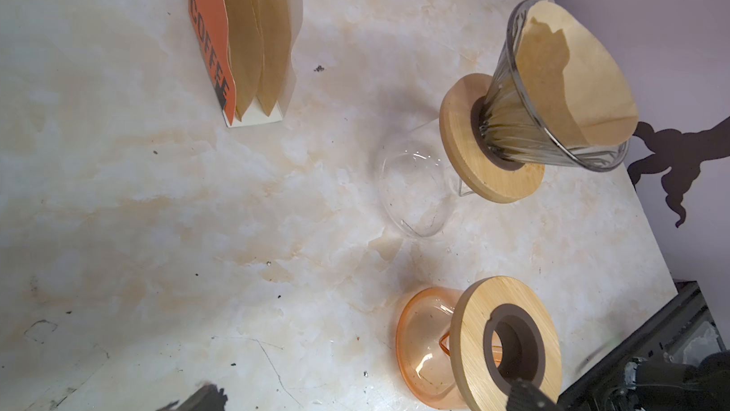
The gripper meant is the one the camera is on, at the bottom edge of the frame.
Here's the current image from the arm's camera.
1. gap between jaw tips and the round wooden collar at pixel column 504, row 180? Measure in centimetres. Round it.
19
